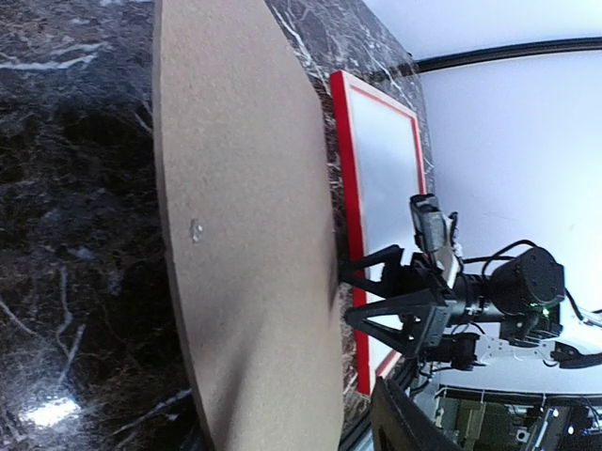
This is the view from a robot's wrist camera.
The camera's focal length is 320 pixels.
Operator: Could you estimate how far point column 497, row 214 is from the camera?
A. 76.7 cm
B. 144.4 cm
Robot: A
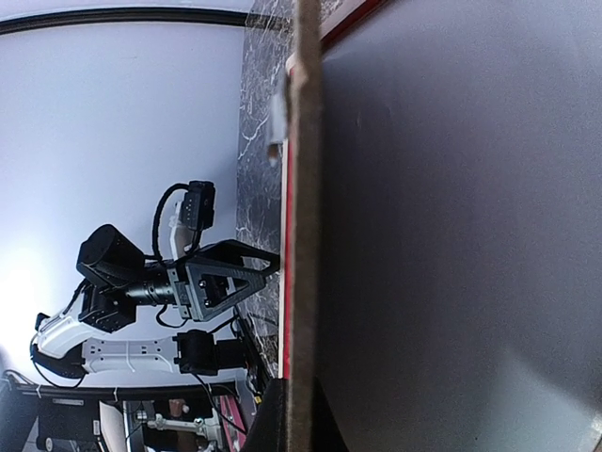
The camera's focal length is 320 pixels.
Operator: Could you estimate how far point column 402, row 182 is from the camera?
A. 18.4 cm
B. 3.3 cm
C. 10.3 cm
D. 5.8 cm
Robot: A
